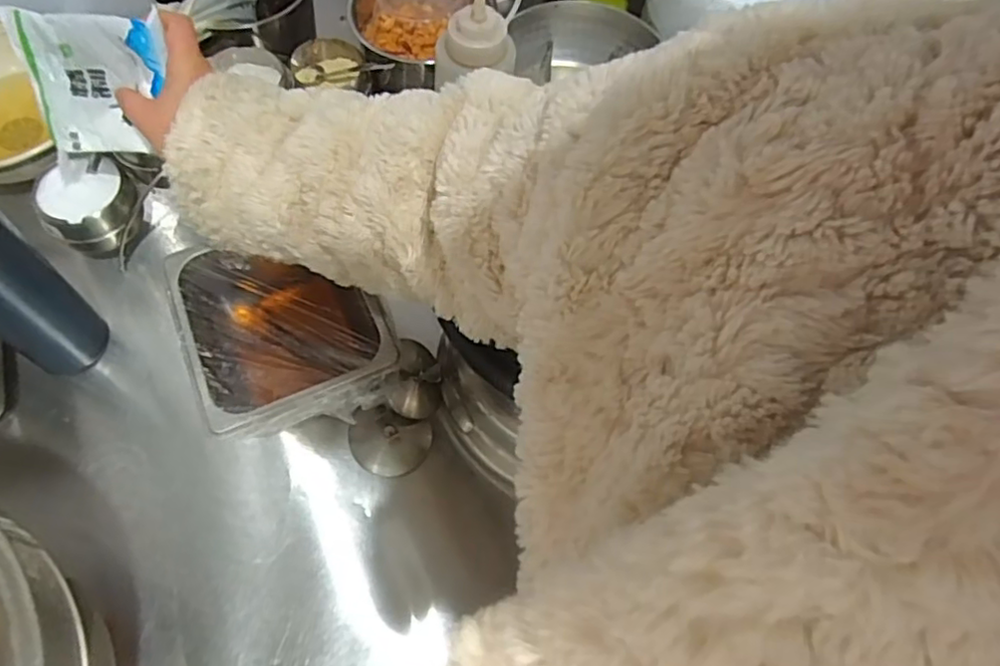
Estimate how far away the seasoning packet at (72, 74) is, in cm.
50.3
